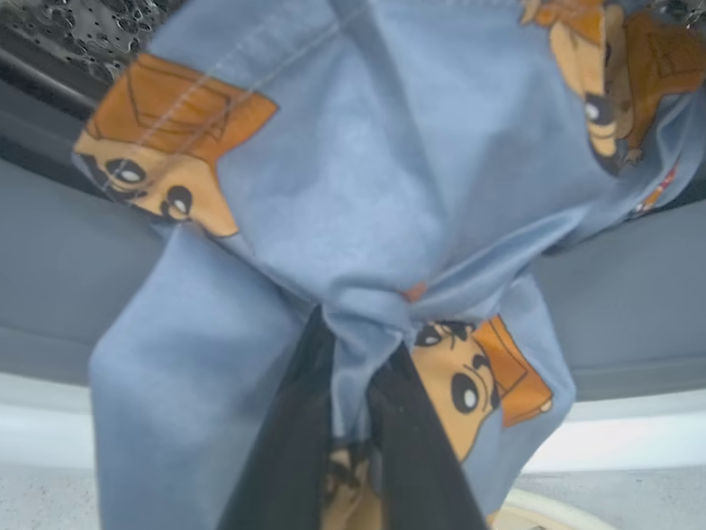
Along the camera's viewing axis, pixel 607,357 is 0.133 m out.
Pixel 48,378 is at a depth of 0.134 m.
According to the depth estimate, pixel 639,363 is 0.127 m from the camera.
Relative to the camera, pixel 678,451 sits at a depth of 0.164 m.
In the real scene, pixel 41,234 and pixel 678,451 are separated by 0.239 m, point to point.
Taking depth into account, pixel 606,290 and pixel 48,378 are 0.178 m apart.
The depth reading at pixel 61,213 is 0.142 m.
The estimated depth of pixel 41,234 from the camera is 0.135 m.
